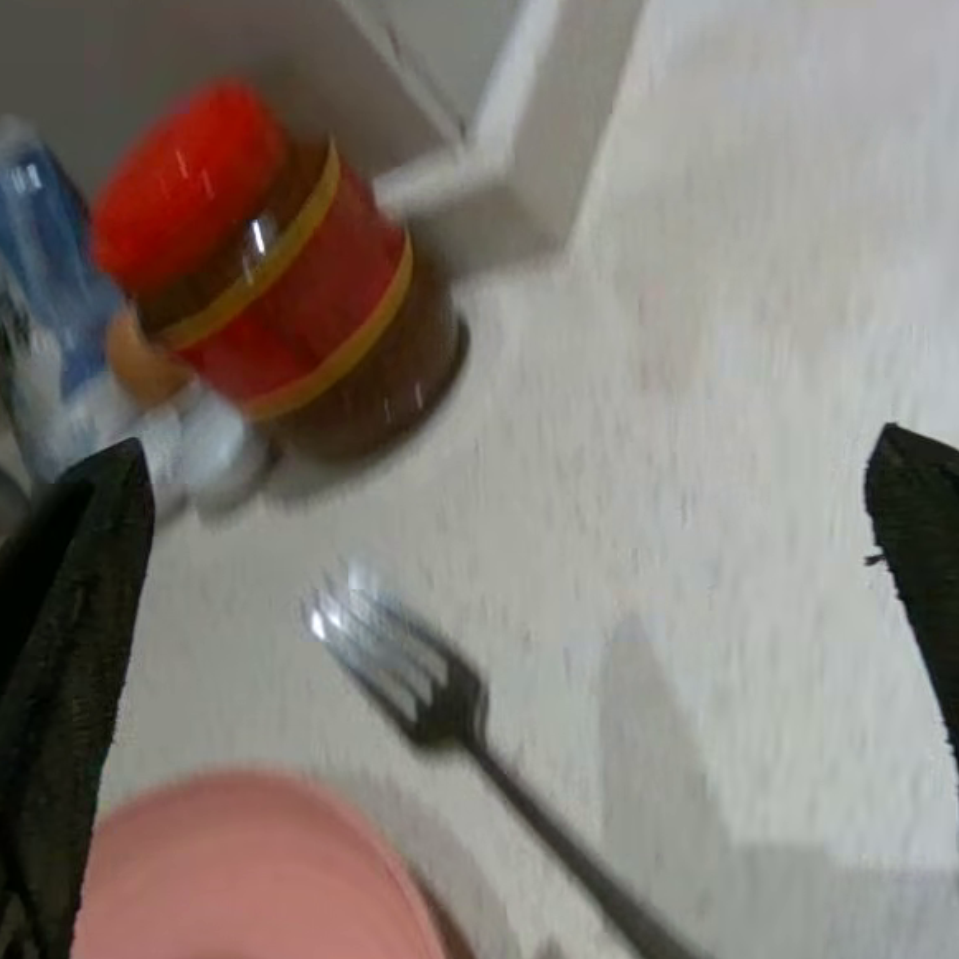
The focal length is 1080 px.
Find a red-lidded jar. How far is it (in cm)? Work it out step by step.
Pixel: (279, 288)
Opposite edges: (181, 360), (373, 203)
Size in the image = sqrt((373 - 181)^2 + (360 - 203)^2) = 248 px
True size: about 8.2 cm
Depth = focal length * true size / size in the image = 1080 * 8.2 / 248 = 35.7 cm
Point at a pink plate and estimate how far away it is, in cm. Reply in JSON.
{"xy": [258, 928], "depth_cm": 28.1}
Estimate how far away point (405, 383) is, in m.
0.375
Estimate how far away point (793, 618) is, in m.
0.246
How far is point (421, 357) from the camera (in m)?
0.376
